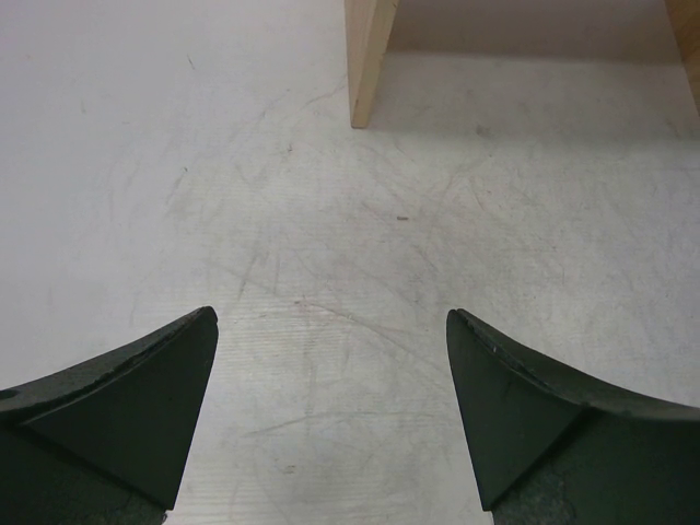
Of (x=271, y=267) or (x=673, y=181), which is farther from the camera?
(x=673, y=181)

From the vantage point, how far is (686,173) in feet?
1.45

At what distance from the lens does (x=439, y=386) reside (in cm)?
35.8

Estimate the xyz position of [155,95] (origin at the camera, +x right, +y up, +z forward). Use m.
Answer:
(-0.182, 0.162, 0.404)

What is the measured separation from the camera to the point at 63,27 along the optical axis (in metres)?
0.41

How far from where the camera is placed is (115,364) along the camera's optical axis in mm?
92

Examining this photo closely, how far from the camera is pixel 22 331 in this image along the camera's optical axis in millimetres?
336

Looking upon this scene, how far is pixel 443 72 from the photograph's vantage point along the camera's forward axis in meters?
0.44

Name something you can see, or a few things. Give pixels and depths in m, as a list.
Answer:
- tabletop [328, 196]: 0.394 m

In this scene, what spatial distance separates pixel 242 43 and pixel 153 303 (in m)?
0.27

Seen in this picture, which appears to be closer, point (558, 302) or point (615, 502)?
point (615, 502)

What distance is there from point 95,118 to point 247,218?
0.17m

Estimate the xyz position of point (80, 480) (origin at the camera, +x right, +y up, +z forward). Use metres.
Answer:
(-0.047, -0.037, 0.074)

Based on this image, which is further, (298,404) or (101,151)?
(101,151)

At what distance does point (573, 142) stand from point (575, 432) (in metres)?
0.45

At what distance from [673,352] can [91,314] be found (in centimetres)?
50.8

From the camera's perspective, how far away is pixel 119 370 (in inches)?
3.52

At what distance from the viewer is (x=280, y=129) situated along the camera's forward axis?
40.7cm
